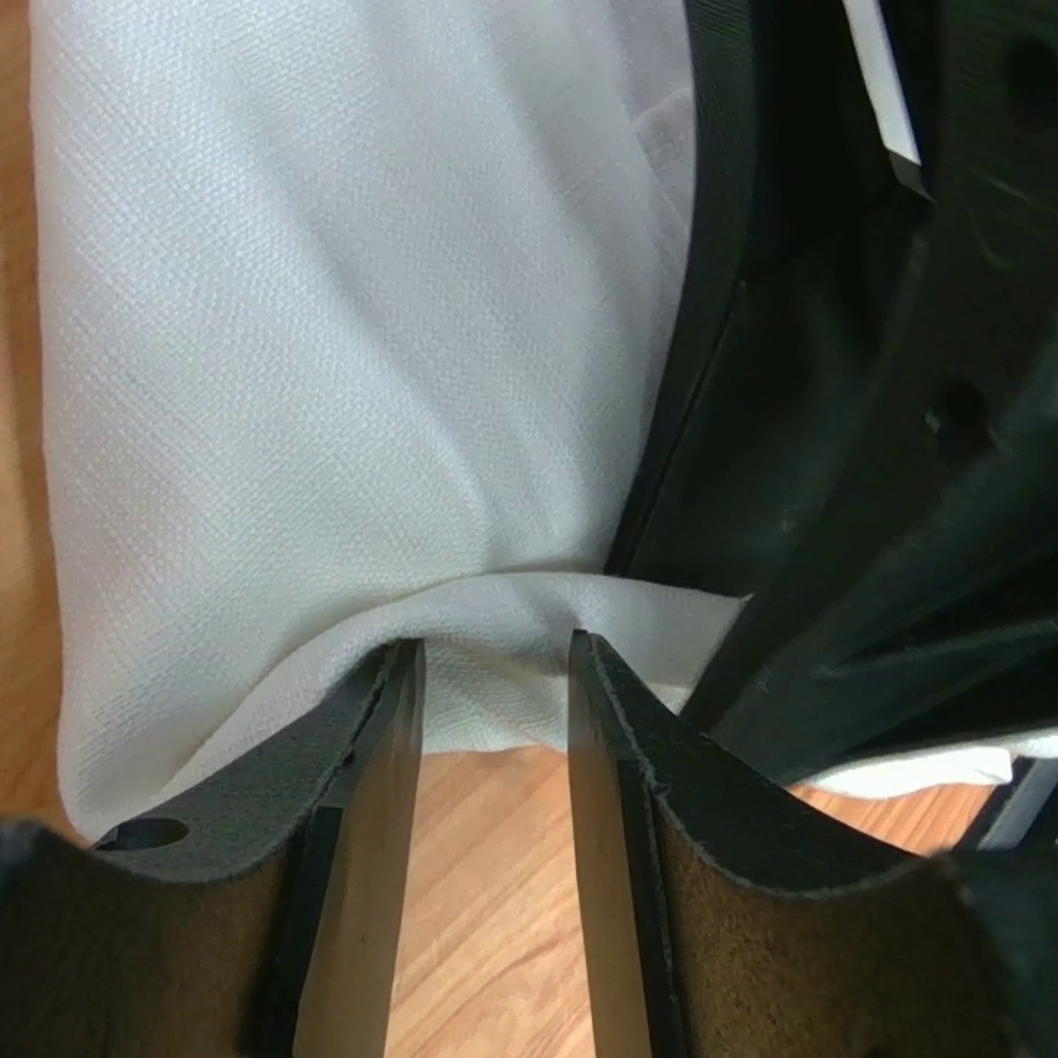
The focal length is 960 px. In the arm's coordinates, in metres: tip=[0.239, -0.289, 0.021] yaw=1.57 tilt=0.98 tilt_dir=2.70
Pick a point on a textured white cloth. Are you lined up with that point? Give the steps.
Textured white cloth: pixel (369, 181)
Going straight down, the gripper lands at: (492, 659)
Error right in the image ≈ -0.019 m
Error up in the image ≈ 0.071 m
Image right, in the arm's axes = (cos(yaw), sin(yaw)) = (cos(1.57), sin(1.57)) = (0.001, 1.000)
Image up, in the arm's axes = (-sin(yaw), cos(yaw)) = (-1.000, 0.001)
Move = error right · image right + error up · image up = -0.019 · (0.001, 1.000) + 0.071 · (-1.000, 0.001) = (-0.071, -0.019) m
New position = tip + move = (0.239, -0.289) + (-0.071, -0.019) = (0.168, -0.308) m
Length of the move = √((-0.071)² + (-0.019)²) = 0.073 m
Lined up (within 0.02 m)? 0.073 ≥ 0.02, so no
